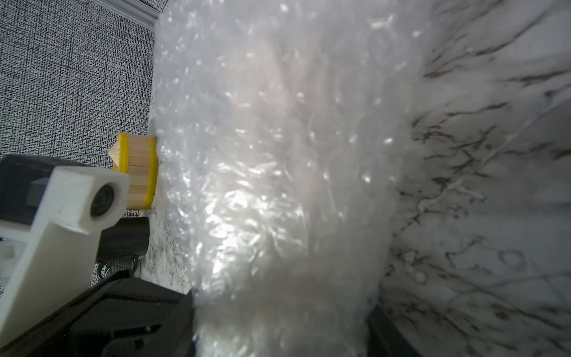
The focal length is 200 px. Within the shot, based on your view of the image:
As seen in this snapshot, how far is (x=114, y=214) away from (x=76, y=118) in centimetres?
59.2

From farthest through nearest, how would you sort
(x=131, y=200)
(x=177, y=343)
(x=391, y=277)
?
(x=131, y=200), (x=391, y=277), (x=177, y=343)

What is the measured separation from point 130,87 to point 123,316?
652 mm

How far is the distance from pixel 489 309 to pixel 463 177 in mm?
43

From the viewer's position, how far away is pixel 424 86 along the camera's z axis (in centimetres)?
8.7

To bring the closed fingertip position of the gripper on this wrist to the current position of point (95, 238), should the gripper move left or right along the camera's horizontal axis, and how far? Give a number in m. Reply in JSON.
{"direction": "left", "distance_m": 0.100}

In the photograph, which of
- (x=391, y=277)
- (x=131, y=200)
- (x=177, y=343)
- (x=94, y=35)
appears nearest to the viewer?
(x=177, y=343)

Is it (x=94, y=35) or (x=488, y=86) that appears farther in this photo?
(x=94, y=35)

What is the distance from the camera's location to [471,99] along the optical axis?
7.6 centimetres

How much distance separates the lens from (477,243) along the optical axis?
2.84 inches

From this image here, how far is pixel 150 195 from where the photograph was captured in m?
0.426

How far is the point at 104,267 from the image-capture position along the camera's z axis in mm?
400

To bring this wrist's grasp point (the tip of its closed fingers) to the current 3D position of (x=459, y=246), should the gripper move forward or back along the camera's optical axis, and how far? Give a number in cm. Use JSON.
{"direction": "back", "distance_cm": 2.0}

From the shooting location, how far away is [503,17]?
0.237 ft

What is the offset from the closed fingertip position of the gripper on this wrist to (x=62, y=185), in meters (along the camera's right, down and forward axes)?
(-0.104, -0.045, 0.000)

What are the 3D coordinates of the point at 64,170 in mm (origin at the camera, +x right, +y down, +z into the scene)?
(-106, -1, 99)

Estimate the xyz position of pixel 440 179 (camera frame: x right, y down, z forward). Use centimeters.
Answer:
(6.6, 0.2, 8.1)

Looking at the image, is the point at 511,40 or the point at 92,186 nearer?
the point at 511,40

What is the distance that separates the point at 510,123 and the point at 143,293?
0.621 feet

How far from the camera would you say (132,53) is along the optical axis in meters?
0.572

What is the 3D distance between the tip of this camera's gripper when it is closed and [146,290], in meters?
0.087

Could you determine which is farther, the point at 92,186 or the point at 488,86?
the point at 92,186

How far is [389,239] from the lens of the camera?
0.091 m

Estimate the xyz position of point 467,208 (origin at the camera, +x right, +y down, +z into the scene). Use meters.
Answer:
(0.071, 0.012, 0.075)

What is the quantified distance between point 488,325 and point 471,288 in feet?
0.035

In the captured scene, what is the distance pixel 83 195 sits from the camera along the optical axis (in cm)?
9.6

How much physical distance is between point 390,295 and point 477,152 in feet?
0.196
